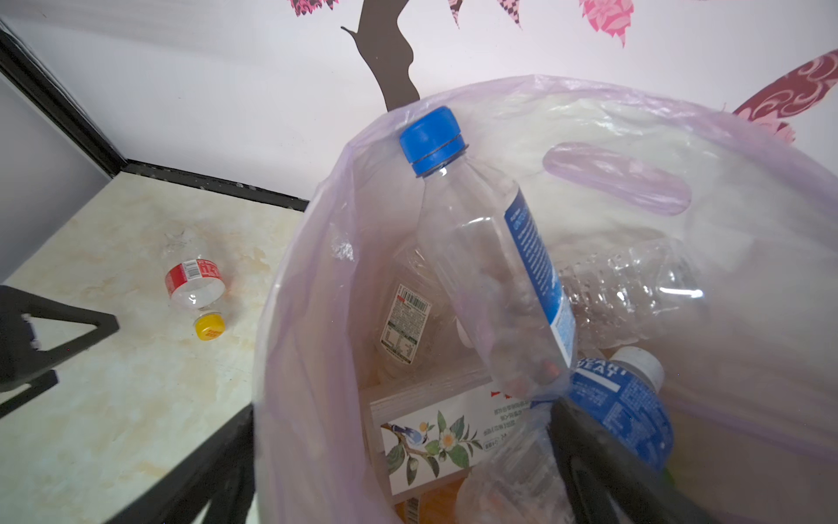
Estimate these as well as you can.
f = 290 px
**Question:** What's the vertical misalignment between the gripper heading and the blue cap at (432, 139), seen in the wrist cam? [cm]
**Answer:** up 7.2

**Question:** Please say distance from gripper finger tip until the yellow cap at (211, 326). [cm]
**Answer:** 36.9

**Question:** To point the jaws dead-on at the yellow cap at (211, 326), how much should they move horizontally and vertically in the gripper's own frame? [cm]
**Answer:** left 24.9, then down 15.4

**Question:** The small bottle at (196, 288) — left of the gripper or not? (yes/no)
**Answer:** Yes

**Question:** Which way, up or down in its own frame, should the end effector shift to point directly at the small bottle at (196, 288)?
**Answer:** down

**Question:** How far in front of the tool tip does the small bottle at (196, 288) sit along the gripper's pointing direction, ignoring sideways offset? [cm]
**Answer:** 25.5

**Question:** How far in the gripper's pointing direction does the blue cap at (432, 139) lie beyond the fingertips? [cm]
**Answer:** 7.4

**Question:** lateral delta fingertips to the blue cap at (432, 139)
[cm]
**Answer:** right 0.9

